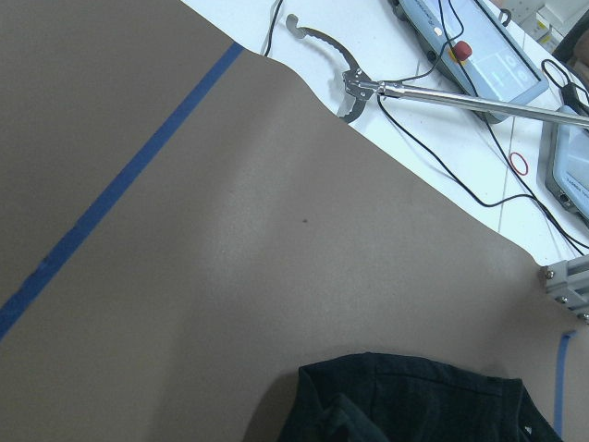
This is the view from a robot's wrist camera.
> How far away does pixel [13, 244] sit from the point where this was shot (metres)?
0.235 m.
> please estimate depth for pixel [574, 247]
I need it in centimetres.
67.7 cm.
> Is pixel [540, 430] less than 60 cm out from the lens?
Yes.
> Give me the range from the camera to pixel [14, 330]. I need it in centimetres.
22.0 cm.
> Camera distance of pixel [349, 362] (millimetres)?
293 mm.
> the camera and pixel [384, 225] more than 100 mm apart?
Yes.
